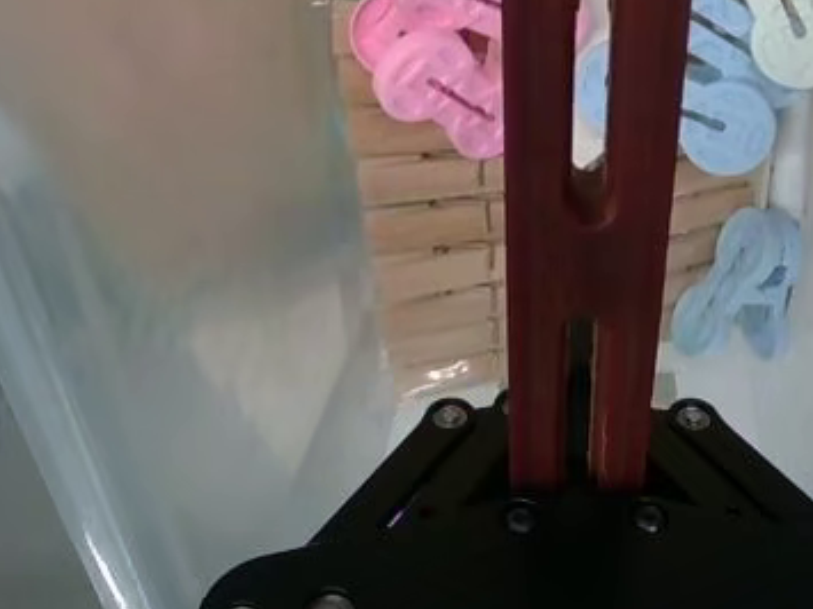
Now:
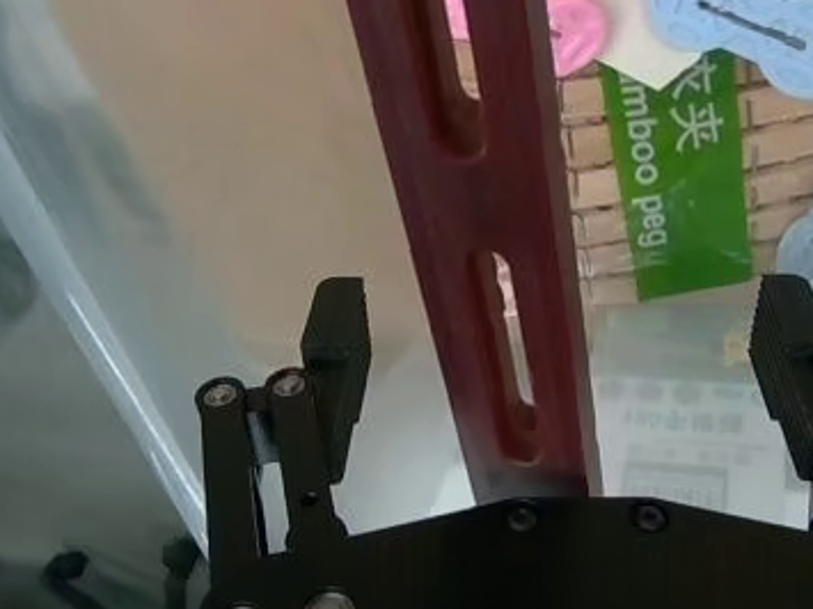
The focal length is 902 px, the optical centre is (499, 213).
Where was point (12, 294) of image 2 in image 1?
out of view
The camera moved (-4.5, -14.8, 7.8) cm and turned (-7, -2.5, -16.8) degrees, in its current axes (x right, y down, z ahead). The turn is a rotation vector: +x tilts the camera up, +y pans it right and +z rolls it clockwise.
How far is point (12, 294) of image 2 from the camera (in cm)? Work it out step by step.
Match in image 1: out of view, so can't triangulate
Depth ≈ 100.8 cm
